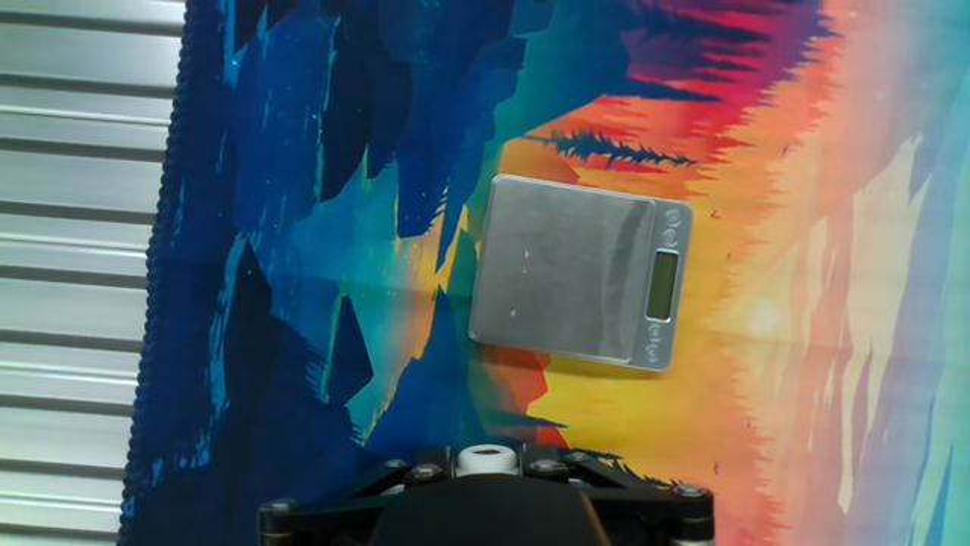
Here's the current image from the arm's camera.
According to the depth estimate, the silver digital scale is 38.7 cm from the camera.
